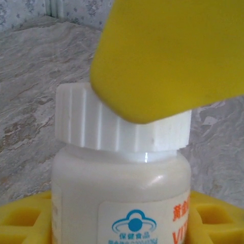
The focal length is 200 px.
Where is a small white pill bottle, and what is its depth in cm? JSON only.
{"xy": [121, 188], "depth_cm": 4.9}
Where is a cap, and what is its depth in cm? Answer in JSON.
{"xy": [101, 124], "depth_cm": 5.0}
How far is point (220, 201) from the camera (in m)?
0.070
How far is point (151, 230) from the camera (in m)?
0.050
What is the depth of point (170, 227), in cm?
5.2
